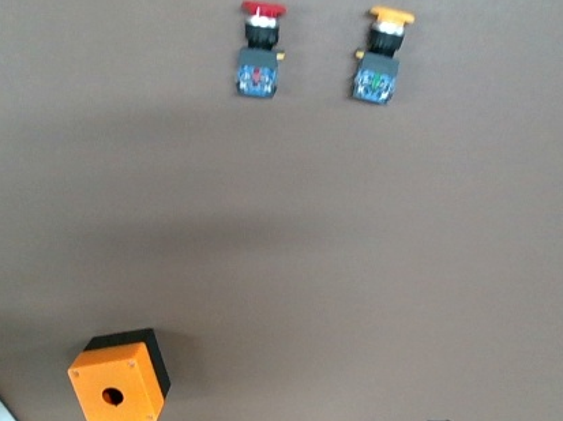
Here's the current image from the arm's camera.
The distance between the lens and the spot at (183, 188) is 52.7 cm.
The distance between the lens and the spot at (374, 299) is 55.0 cm.
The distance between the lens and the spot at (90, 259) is 55.3 cm.
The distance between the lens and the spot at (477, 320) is 55.2 cm.
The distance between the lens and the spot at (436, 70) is 48.2 cm.
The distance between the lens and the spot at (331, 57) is 48.5 cm.
